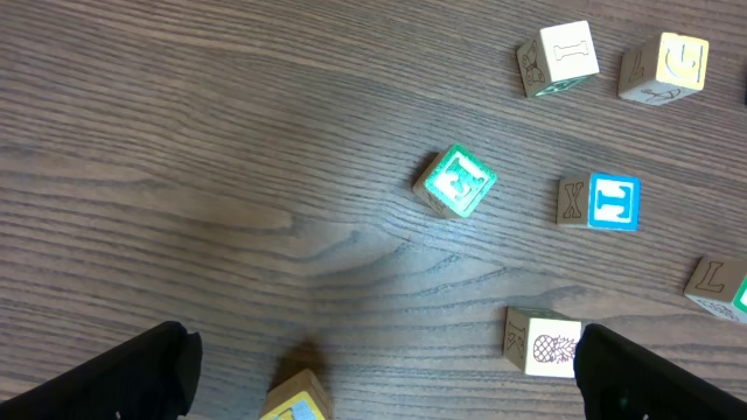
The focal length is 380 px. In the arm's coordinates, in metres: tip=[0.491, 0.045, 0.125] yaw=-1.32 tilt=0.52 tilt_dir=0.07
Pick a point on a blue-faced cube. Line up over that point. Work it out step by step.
Blue-faced cube: at (598, 196)
Spot straight below the gripper: (348, 281)
Offset right in the image ≈ 0.136 m
Offset up in the image ≈ 0.050 m
Image right, in the arm's axes = (cos(yaw), sin(yaw)) = (cos(-1.32), sin(-1.32)) = (0.248, -0.969)
Image up, in the arm's axes = (-sin(yaw), cos(yaw)) = (0.969, 0.248)
Move = offset right × image right + offset up × image up = 0.136 × (0.248, -0.969) + 0.050 × (0.969, 0.248) = (0.082, -0.119) m
Goal = tip + move = (0.491, 0.045) + (0.082, -0.119) = (0.573, -0.074) m
Length of the move = √(0.082² + (-0.119)²) = 0.145 m
Lined up before moving (within 0.02 m)? 0.145 ≥ 0.02, so no
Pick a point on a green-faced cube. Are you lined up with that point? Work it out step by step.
Green-faced cube: at (455, 182)
Spot straight below the gripper: (348, 281)
Offset right in the image ≈ 0.053 m
Offset up in the image ≈ 0.055 m
Image right, in the arm's axes = (cos(yaw), sin(yaw)) = (cos(-1.32), sin(-1.32)) = (0.248, -0.969)
Image up, in the arm's axes = (-sin(yaw), cos(yaw)) = (0.969, 0.248)
Move = offset right × image right + offset up × image up = 0.053 × (0.248, -0.969) + 0.055 × (0.969, 0.248) = (0.066, -0.038) m
Goal = tip + move = (0.491, 0.045) + (0.066, -0.038) = (0.557, 0.007) m
Length of the move = √(0.066² + (-0.038)²) = 0.076 m
Lined up (within 0.02 m)? 0.076 ≥ 0.02, so no
